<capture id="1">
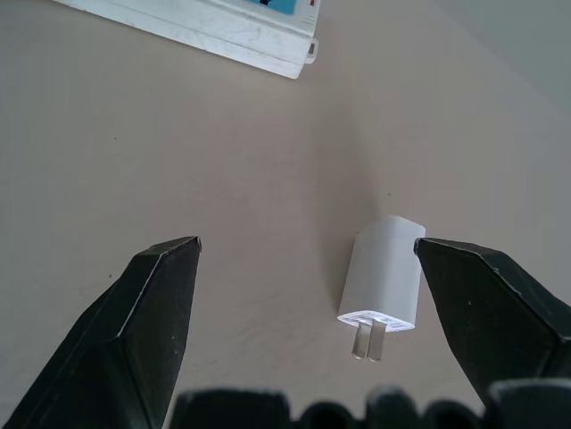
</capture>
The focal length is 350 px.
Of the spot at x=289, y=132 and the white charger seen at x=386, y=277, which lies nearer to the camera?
The white charger seen at x=386, y=277

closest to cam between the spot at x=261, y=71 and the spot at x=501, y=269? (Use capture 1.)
The spot at x=501, y=269

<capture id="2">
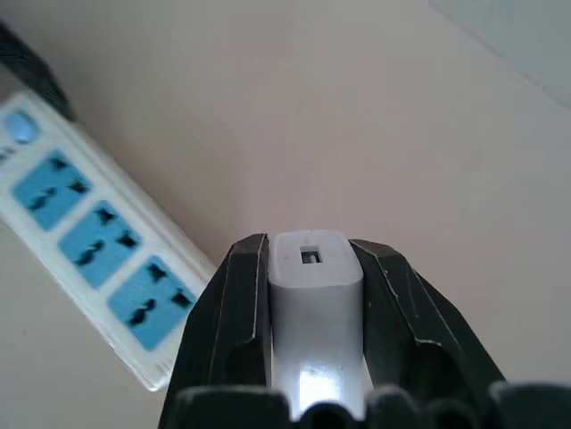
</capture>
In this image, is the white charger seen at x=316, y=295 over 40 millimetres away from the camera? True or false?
True

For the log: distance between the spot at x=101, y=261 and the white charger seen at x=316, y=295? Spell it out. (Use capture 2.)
One hundred thirty-three millimetres

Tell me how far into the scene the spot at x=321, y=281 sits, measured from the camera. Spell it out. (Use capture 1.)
One hundred eighty-five millimetres

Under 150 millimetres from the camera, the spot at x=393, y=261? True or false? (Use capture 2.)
True

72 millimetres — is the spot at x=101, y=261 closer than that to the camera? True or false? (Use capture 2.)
False

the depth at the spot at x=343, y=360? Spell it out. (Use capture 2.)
Eighty-four millimetres

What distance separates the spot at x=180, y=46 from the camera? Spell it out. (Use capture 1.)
Two hundred fifteen millimetres

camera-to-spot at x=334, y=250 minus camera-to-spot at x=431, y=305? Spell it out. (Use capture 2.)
Twenty-three millimetres

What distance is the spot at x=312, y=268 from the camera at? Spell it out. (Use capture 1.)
One hundred eighty-seven millimetres

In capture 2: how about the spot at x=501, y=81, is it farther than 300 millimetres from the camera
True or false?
False

